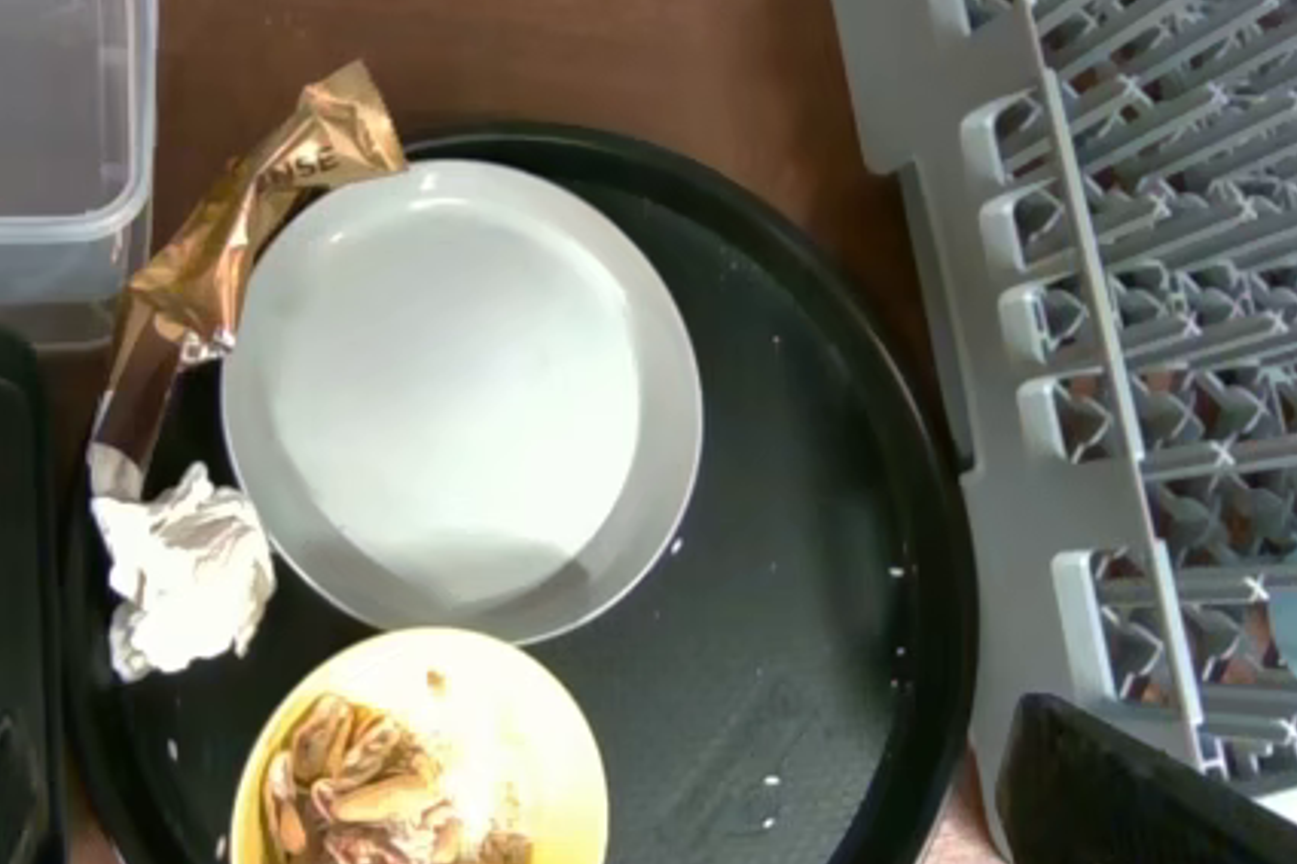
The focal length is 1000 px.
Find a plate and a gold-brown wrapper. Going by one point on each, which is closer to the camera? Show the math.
Plate: pixel (459, 401), depth ~ 39.0 cm
Gold-brown wrapper: pixel (331, 148), depth ~ 34.6 cm
Comparison: 34.6 < 39.0
Closer: gold-brown wrapper
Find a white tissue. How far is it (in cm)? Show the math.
Location: (181, 538)
Opposite edges: (169, 492), (200, 657)
Size in pixels = sqrt((200 - 169)**2 + (657 - 492)**2) = 168 px
True size ~ 5.4 cm
Depth = focal length * true size / size in pixels = 1000 * 5.4 / 168 = 32.1 cm
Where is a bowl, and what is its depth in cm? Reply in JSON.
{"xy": [425, 673], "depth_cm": 33.3}
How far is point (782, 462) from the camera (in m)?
0.43
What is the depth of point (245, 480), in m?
0.34
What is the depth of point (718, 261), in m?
0.44
